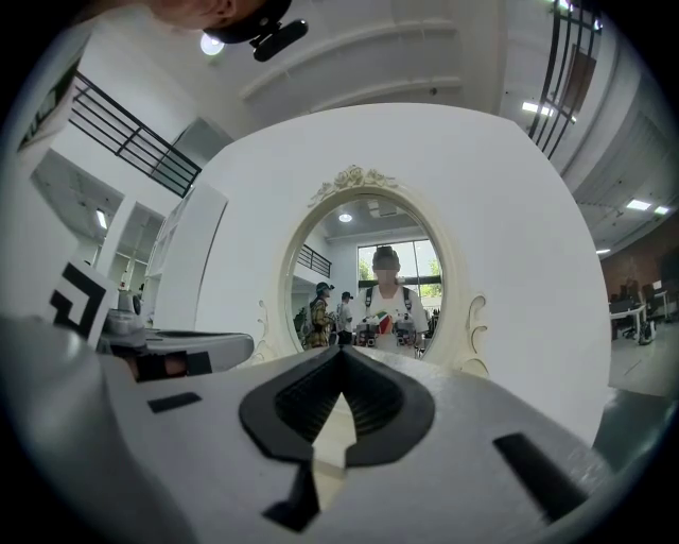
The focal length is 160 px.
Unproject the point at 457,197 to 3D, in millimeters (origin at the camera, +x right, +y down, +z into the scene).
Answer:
(331, -203, 372)

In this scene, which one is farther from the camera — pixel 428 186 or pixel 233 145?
pixel 233 145

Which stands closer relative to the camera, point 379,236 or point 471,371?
point 471,371

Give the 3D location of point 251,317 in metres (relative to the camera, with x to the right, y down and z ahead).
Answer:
(-0.310, 0.169, 0.503)

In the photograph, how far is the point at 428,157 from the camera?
44.9cm

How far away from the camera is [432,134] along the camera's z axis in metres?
0.480

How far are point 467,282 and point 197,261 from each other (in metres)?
1.250

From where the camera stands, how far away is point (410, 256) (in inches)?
15.68

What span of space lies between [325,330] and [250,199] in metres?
0.806

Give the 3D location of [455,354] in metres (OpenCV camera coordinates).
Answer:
(0.234, 0.175, 0.262)

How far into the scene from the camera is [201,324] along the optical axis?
66.6 centimetres

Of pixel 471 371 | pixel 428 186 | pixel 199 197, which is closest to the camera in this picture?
pixel 471 371

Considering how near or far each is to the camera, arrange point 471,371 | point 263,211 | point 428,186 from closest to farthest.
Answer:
1. point 471,371
2. point 428,186
3. point 263,211

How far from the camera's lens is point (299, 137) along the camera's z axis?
83.6 cm

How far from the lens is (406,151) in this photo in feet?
1.599

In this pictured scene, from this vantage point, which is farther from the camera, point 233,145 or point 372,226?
point 233,145

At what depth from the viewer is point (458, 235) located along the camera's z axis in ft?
1.098

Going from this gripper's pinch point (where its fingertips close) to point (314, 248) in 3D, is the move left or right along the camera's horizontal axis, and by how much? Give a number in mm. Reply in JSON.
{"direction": "left", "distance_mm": 81}

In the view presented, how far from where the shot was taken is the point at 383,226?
1.488ft

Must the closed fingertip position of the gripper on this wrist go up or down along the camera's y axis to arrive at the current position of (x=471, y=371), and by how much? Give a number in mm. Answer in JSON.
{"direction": "down", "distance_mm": 158}

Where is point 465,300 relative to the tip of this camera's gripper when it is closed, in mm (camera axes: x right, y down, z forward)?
(268, 13, 176)

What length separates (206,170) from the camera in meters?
2.003

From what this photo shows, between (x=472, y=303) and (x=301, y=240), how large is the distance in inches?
20.46

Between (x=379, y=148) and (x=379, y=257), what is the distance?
0.461 metres

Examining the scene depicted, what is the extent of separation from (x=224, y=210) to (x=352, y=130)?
959mm

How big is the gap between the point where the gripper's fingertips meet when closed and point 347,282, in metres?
0.342

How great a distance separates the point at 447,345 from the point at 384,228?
0.339 metres
